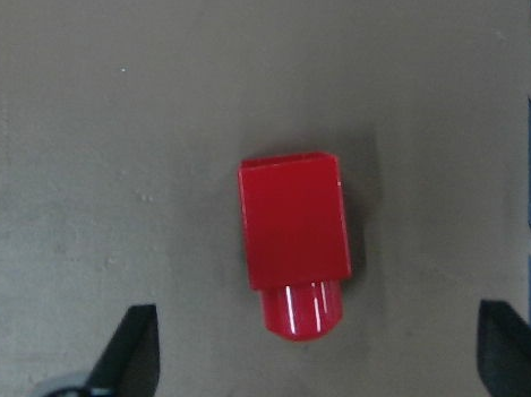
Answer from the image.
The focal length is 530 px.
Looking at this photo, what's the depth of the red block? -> roughly 15.9 centimeters
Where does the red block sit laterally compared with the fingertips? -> 0.7 centimeters to the left
